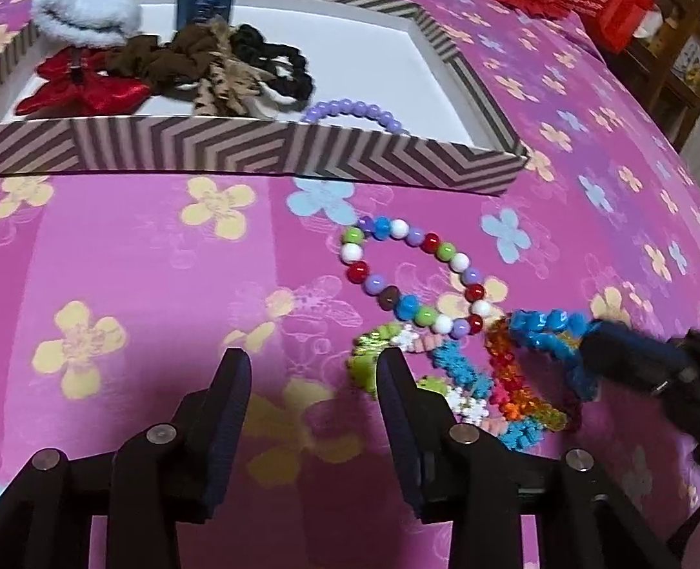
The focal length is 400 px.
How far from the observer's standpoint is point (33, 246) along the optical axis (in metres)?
0.138

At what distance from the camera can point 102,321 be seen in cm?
13.6

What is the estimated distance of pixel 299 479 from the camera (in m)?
0.133

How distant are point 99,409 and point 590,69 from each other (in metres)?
0.797

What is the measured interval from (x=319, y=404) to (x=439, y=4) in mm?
546

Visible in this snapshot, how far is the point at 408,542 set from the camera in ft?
0.427

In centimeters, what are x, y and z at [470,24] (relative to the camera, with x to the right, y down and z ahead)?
(16.9, -33.9, 42.8)

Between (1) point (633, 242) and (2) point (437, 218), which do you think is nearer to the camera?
(2) point (437, 218)

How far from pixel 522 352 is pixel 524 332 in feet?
0.058

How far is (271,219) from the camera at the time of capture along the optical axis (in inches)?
7.25

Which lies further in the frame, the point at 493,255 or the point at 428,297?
the point at 493,255

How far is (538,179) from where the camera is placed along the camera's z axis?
273mm

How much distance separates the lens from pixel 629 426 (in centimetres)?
18.7

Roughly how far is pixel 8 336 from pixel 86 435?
0.182 ft

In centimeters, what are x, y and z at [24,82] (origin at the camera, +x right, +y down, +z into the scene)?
(-21.7, -13.3, 17.3)

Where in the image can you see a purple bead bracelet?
(357, 110)

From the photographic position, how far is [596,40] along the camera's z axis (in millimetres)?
854

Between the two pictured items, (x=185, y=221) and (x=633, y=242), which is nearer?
(x=185, y=221)

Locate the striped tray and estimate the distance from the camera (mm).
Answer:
[237, 152], 174 mm

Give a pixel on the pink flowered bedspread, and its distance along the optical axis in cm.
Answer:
(120,275), 14.8 cm
